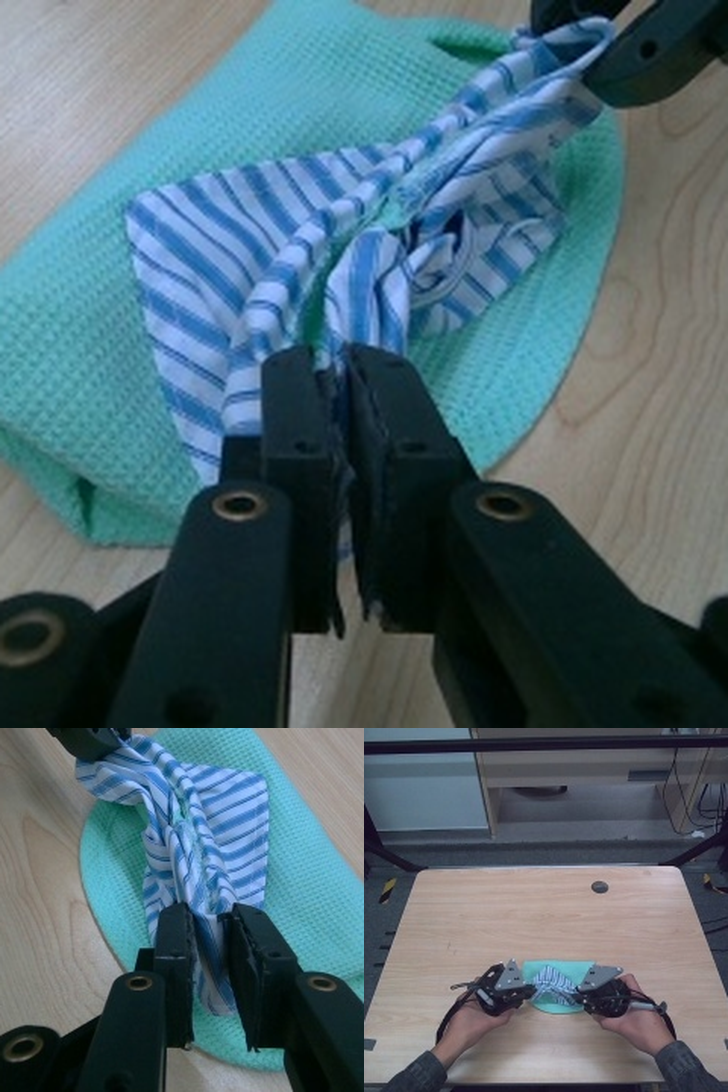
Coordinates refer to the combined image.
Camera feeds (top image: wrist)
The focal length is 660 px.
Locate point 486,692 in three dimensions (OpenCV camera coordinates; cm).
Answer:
(1.2, 3.2, 6.7)

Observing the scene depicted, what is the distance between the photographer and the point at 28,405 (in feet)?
0.357

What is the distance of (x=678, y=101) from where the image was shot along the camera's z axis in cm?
20.7

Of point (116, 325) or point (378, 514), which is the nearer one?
point (378, 514)

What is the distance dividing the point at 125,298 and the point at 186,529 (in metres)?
0.078

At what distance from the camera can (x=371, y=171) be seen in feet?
0.550

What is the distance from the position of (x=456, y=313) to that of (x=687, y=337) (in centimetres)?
5.4

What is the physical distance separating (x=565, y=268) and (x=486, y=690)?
0.126 metres

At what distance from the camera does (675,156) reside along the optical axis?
19.7 cm

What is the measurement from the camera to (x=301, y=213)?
16.4 centimetres

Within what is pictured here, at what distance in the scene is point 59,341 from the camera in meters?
0.116

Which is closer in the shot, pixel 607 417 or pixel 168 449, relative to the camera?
pixel 168 449

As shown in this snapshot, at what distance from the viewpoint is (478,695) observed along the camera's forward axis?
6.7 cm

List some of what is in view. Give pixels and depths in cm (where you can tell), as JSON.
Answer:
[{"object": "waffle-textured green cloth", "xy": [77, 378], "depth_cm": 11.4}, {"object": "smooth striped cloth", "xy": [335, 259]}]

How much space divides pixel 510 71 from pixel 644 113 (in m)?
0.090

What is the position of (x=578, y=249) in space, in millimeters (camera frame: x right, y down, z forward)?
(53, -29, 176)

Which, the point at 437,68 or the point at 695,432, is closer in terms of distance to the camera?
the point at 695,432

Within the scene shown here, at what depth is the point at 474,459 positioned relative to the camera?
14.8cm
